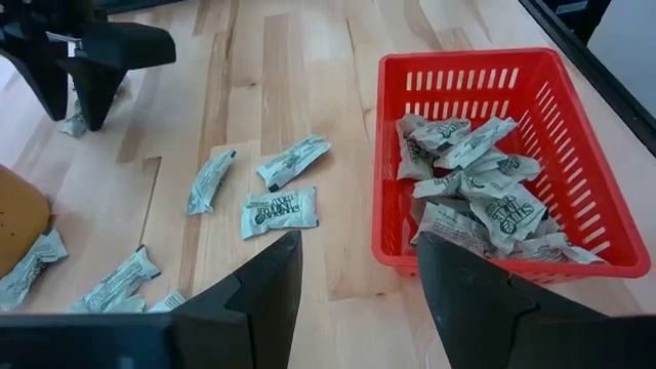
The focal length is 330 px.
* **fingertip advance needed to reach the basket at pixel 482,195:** 7 cm.
